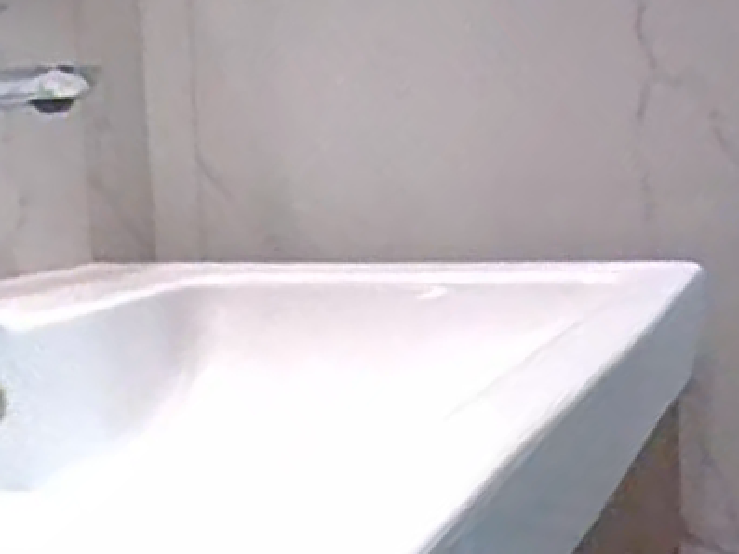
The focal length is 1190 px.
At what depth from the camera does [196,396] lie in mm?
764

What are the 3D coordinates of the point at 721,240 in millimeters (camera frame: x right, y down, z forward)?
(244, -25, 833)

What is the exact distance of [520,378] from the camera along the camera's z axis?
0.724 m

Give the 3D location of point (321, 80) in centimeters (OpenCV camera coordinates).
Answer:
(-3.9, -15.6, 94.8)

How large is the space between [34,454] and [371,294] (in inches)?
8.98

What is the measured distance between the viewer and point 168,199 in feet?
3.170

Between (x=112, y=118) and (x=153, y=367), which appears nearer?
(x=153, y=367)

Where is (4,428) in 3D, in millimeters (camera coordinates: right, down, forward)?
(-186, 78, 608)

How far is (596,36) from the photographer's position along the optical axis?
0.843 meters

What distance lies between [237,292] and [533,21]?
1.005 ft

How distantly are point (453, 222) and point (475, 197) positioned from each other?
1.09 inches

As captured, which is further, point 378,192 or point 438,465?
point 378,192

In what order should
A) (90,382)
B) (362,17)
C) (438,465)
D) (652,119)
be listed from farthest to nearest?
(362,17), (652,119), (438,465), (90,382)

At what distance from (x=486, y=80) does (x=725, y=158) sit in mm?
190

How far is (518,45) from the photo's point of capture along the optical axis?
0.885 m

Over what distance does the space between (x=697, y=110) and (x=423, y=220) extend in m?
0.233

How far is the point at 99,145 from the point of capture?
0.928 m

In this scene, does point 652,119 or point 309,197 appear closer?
point 652,119

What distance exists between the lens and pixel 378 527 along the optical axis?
757 mm

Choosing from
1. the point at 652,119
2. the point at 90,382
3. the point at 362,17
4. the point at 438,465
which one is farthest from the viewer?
the point at 362,17

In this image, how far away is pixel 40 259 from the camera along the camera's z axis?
0.841 m

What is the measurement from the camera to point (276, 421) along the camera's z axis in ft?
2.531

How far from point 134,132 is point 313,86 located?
0.487ft
